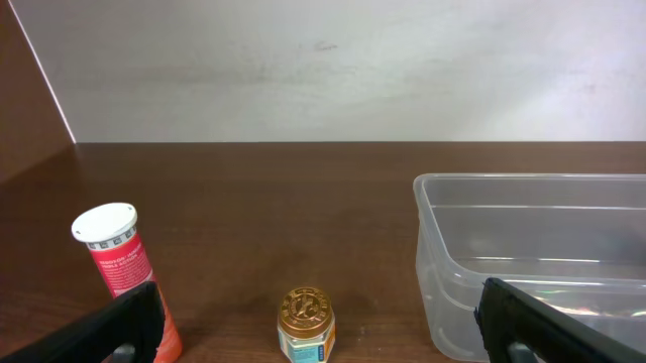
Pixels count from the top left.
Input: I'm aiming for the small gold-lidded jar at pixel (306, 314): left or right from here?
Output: left
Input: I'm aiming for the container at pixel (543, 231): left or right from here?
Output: right
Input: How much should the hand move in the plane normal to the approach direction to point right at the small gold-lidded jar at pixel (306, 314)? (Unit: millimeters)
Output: left 13, down 119
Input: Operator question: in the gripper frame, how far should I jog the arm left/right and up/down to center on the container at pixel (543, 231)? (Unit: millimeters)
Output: right 213, down 109
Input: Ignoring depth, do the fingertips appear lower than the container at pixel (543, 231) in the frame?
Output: yes
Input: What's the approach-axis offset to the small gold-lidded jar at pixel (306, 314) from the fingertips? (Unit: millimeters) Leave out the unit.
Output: 101
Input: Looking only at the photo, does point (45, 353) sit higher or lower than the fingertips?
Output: lower
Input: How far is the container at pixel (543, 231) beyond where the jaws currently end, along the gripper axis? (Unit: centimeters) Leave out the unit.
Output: 19
